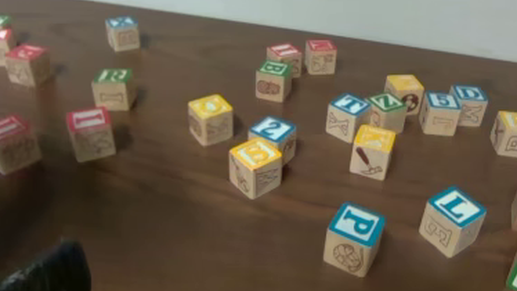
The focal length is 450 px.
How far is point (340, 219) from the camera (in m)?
0.290
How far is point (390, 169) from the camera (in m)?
0.387
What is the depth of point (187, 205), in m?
0.332
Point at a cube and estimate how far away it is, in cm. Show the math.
Position in the image: (353, 237)
Endpoints: (341, 268), (364, 210)
Span in pixels = √((364 − 341)² + (268 − 210)²) = 62 px
Actual span ≈ 4.0 cm
Distance from the camera = focal length × actual span ÷ span in pixels = 450 × 4.0 ÷ 62 = 29.0 cm
